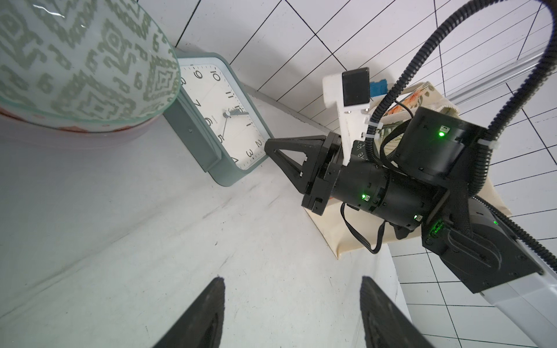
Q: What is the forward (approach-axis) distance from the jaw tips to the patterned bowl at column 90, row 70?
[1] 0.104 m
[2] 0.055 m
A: 1
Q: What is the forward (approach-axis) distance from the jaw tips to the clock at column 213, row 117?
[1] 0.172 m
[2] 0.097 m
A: 1
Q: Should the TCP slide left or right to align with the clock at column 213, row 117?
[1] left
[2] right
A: 1
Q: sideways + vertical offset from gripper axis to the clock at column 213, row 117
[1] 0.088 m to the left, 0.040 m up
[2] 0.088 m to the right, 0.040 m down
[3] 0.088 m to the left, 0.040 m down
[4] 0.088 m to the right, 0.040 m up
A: 1
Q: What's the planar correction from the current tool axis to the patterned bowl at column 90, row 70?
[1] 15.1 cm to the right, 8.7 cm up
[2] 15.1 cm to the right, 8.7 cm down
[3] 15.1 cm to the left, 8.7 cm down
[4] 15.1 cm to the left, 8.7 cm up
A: 4
